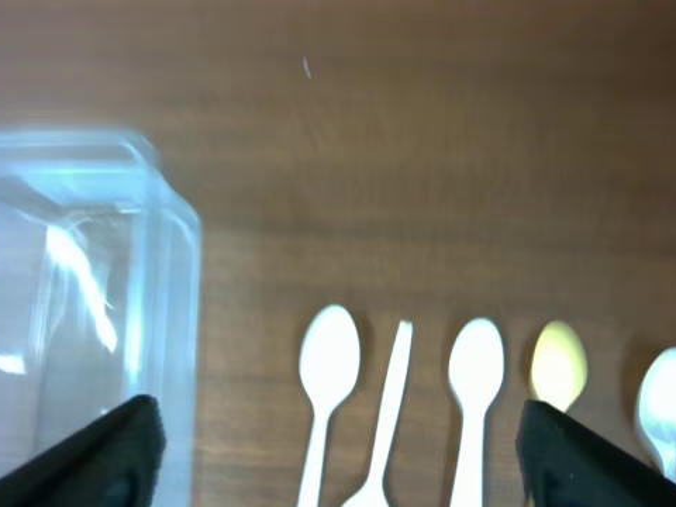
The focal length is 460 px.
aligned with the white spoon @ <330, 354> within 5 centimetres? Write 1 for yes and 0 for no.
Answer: 0
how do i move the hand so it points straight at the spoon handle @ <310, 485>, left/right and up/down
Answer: 1.9 centimetres to the left, then 18.1 centimetres down
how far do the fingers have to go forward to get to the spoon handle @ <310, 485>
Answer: 12.7 centimetres
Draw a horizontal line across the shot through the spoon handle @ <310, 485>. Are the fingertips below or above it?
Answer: above
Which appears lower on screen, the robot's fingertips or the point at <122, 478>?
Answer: the point at <122, 478>
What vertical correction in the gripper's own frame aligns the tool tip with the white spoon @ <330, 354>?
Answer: 10.8 centimetres down
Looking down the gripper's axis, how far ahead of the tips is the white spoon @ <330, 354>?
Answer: 16.5 centimetres
